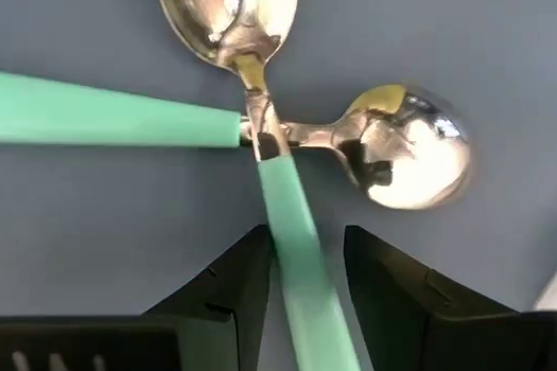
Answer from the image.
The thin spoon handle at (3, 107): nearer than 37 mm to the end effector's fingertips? no
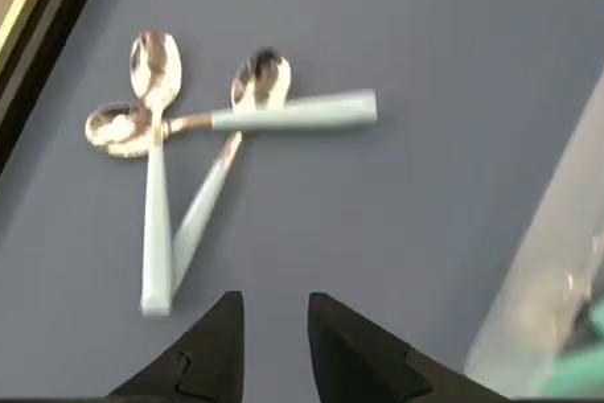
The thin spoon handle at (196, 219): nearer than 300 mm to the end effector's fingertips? yes
